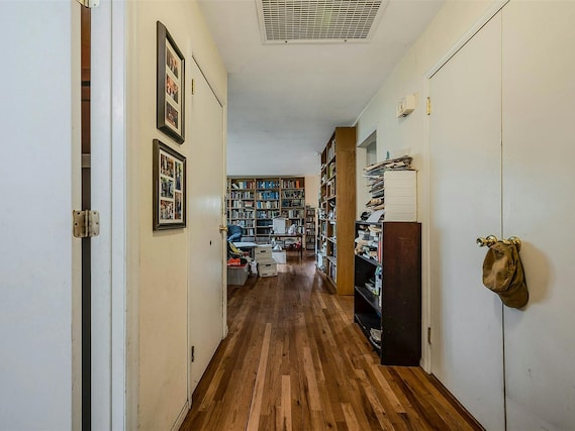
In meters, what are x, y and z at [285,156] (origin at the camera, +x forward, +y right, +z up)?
(6.01, -0.06, 1.27)

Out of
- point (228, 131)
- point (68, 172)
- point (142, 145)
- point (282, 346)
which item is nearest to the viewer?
point (68, 172)

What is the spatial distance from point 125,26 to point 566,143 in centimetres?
153

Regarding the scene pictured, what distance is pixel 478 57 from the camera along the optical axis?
1420 millimetres

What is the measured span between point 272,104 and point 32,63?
2.59 metres

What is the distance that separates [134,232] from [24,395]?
57 centimetres

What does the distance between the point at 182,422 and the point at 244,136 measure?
152 inches

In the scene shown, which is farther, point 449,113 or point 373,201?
point 373,201

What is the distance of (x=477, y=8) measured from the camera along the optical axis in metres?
1.42

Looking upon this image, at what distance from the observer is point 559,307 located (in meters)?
1.04

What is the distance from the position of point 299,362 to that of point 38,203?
180cm

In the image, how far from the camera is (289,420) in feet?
4.59

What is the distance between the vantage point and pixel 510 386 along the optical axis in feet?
4.07

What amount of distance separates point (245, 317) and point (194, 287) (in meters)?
1.44

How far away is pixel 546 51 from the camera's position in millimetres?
1074

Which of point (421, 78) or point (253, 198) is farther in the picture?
point (253, 198)

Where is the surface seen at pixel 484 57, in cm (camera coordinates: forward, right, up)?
(138, 94, 76)

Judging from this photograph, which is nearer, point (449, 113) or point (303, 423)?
point (303, 423)

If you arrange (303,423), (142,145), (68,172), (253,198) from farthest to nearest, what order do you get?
(253,198) → (303,423) → (142,145) → (68,172)

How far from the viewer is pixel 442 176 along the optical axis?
1.75 m

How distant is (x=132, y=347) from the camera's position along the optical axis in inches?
35.4

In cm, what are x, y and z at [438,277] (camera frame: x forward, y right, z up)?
(180, 94, -39)

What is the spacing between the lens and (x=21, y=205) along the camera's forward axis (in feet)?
2.59
